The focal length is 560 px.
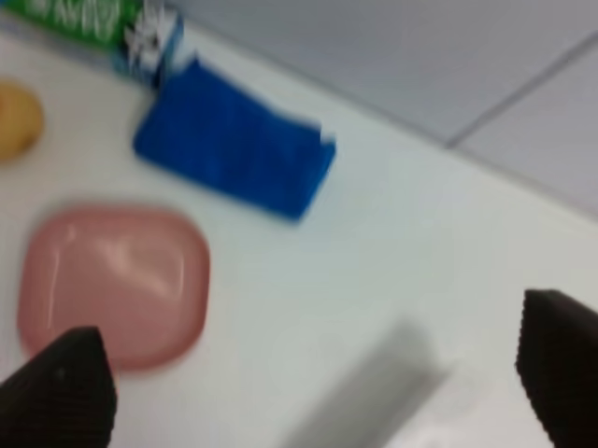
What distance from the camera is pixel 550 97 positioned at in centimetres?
42.0

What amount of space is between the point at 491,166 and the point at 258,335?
0.929 ft

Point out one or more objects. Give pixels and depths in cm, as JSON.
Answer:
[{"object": "green carton", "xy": [84, 19], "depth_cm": 45.3}, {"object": "cloth", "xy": [234, 140], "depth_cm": 45.7}, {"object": "dish", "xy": [112, 285], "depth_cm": 43.3}]

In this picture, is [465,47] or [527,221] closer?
[465,47]

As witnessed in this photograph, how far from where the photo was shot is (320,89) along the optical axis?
1.788 ft

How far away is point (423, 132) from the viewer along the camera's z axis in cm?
54.9

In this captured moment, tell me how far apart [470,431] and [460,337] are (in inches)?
3.04

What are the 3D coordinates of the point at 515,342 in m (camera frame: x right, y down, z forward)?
(0.195, 0.102, 0.506)

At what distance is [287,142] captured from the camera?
486 millimetres

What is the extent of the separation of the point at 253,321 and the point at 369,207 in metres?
0.150

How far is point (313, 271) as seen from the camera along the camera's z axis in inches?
19.24

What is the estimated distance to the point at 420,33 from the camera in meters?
0.415

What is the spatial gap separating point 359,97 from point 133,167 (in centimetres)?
22.3

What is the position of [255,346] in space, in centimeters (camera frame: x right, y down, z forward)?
(-3.4, 9.8, 46.0)

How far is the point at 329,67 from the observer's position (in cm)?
52.3

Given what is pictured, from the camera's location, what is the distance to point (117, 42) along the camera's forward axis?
0.459 m
